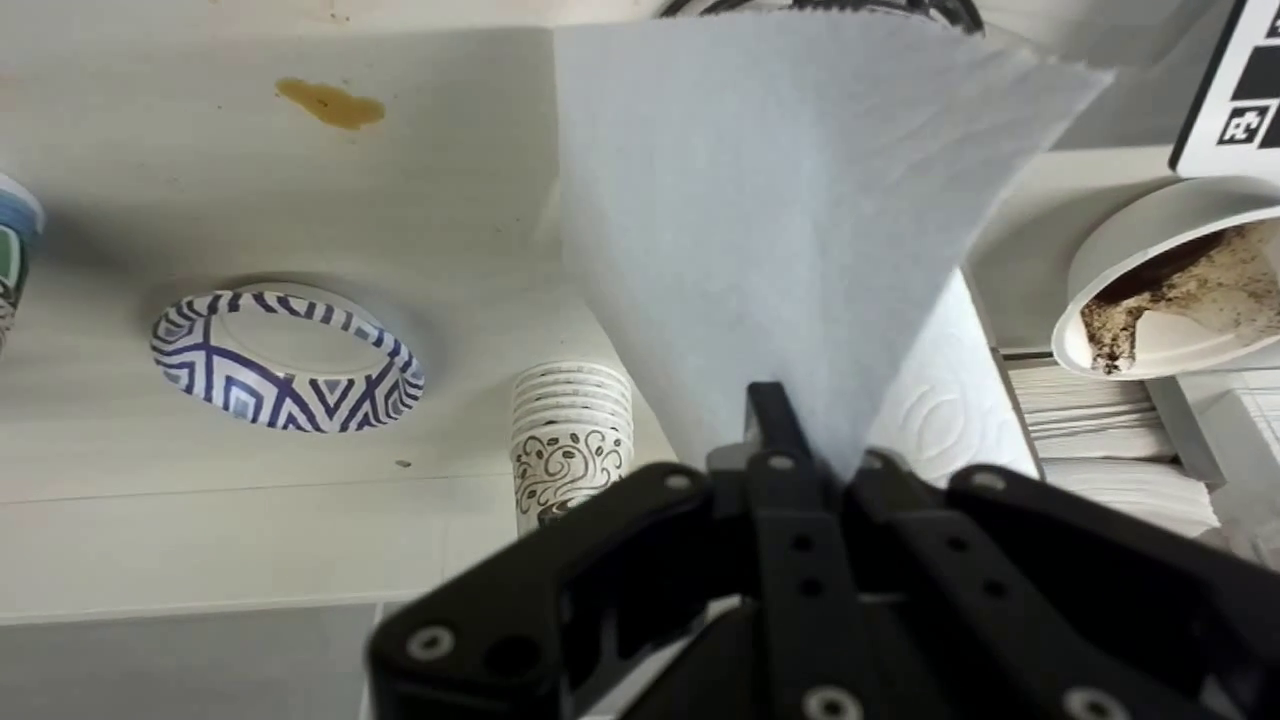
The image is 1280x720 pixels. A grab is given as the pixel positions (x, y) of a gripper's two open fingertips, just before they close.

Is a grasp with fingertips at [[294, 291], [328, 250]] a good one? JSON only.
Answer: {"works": true}

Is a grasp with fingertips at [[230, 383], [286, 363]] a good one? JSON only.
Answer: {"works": true}

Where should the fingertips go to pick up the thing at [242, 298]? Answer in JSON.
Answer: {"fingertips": [[144, 301], [274, 330]]}

